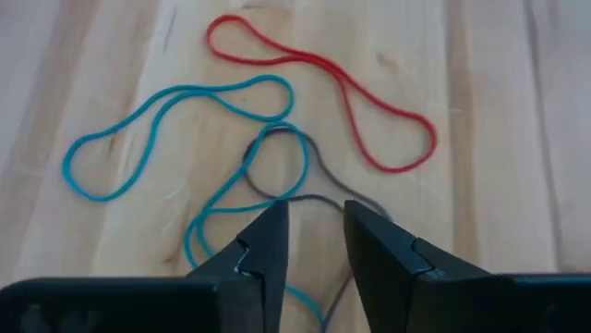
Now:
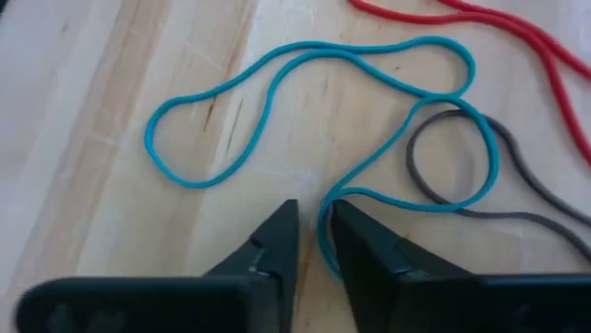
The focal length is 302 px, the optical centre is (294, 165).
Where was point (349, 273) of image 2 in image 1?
on the gripper
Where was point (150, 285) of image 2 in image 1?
on the gripper
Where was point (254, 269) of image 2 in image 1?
on the gripper
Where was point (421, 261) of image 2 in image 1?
on the gripper
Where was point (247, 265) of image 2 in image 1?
on the gripper
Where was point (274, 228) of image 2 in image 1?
on the gripper
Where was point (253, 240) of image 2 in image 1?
on the gripper
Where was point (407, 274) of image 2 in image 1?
on the gripper
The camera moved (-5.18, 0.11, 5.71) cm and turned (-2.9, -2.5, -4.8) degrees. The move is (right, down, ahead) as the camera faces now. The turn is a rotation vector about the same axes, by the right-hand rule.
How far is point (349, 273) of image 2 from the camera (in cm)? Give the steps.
Match in image 1: it moves with the camera, so can't triangulate
Depth ≈ 8.9 cm
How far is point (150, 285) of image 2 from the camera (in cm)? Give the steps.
Match in image 1: it moves with the camera, so can't triangulate
Depth ≈ 3.4 cm
